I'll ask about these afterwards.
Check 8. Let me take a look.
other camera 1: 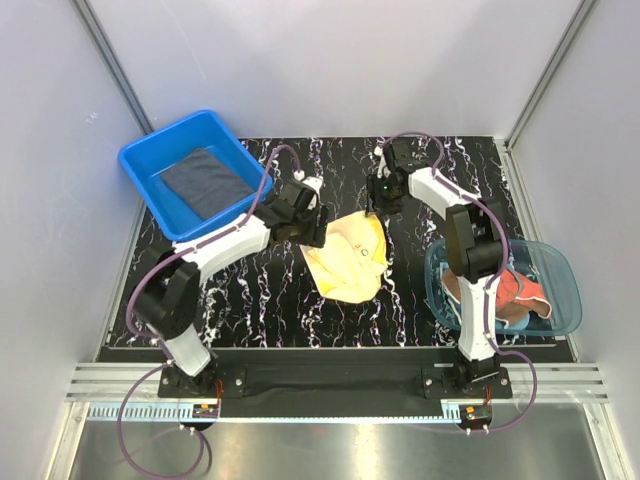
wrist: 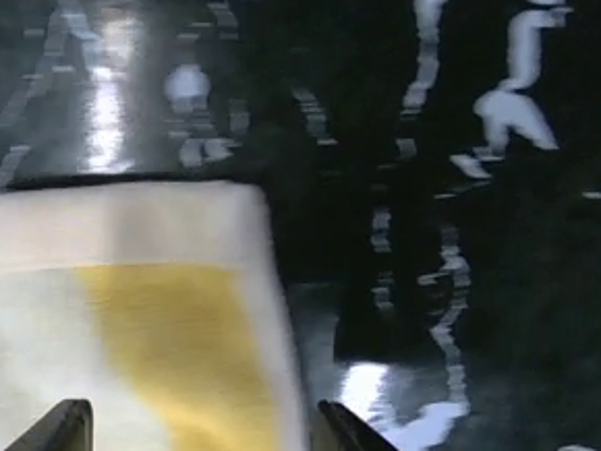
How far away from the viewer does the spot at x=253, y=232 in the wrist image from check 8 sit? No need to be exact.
From where the picture was taken, the spot at x=253, y=232 in the wrist image from check 8 is about 6 inches away.

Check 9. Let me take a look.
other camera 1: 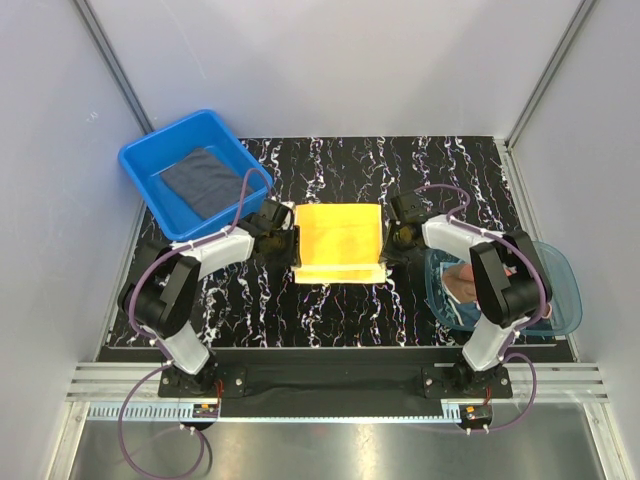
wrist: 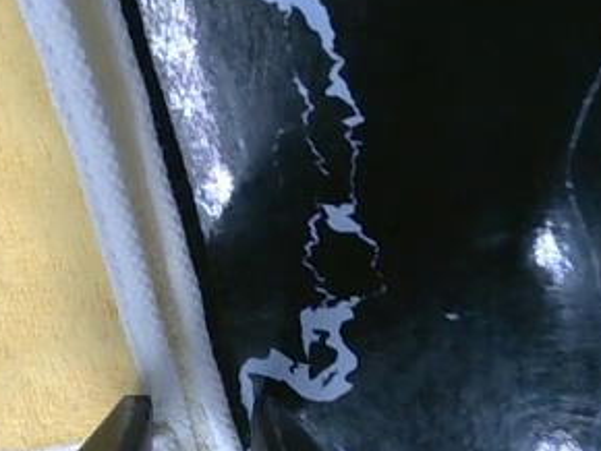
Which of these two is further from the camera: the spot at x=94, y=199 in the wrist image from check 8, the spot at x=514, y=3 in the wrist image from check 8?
For the spot at x=94, y=199 in the wrist image from check 8 versus the spot at x=514, y=3 in the wrist image from check 8, the deeper object is the spot at x=94, y=199 in the wrist image from check 8.

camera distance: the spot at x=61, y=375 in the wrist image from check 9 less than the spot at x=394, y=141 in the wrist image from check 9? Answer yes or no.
No

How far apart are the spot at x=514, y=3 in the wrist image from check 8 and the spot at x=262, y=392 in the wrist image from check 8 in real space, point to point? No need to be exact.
Measured in 3D, the distance from the spot at x=514, y=3 in the wrist image from check 8 to the spot at x=262, y=392 in the wrist image from check 8 is 3 inches.

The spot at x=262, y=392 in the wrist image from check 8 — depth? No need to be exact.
The estimated depth of the spot at x=262, y=392 in the wrist image from check 8 from the camera is 6 inches.

